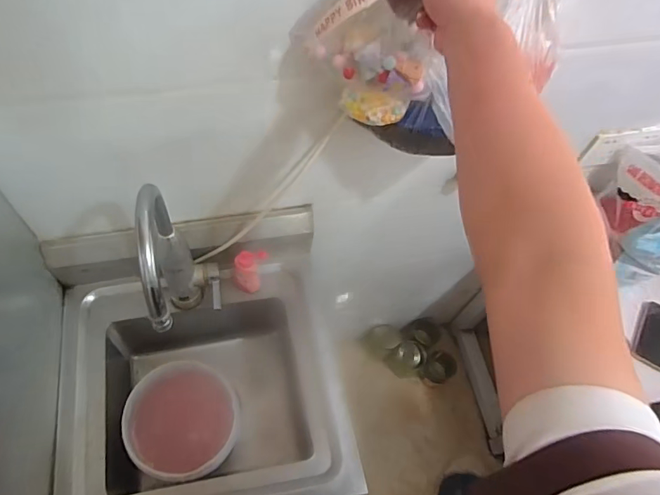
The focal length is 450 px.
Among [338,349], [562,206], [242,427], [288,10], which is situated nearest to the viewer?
[562,206]

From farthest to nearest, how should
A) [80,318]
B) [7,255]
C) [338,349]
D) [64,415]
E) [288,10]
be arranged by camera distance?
[338,349] → [80,318] → [64,415] → [7,255] → [288,10]

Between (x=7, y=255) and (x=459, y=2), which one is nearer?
(x=459, y=2)

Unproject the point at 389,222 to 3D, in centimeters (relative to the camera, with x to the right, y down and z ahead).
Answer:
(20.0, -8.6, 161.9)

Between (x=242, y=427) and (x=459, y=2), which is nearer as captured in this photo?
(x=459, y=2)

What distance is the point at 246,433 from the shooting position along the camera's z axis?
3.099ft

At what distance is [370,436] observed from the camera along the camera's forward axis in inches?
63.87

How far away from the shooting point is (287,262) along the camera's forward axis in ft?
3.057

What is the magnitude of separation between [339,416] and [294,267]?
30.9 centimetres

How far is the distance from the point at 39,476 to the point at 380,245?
1.219 metres

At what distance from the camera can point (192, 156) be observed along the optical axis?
0.717 meters

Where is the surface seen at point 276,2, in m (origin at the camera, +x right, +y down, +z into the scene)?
(-0.064, -0.279, 0.525)

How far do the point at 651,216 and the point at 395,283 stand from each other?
32.17 inches

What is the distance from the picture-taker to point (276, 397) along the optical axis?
99.6 centimetres

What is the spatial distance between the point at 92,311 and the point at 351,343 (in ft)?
3.355

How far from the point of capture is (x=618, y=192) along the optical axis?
1.008m

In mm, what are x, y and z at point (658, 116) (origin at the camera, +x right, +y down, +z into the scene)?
(661, -264, 1009)

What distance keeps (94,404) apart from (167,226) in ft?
1.231

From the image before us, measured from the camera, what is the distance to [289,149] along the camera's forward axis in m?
0.738

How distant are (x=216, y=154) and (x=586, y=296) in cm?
56.5

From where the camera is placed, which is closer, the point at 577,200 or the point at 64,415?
the point at 577,200

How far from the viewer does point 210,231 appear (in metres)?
0.827

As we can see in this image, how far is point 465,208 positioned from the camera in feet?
1.372
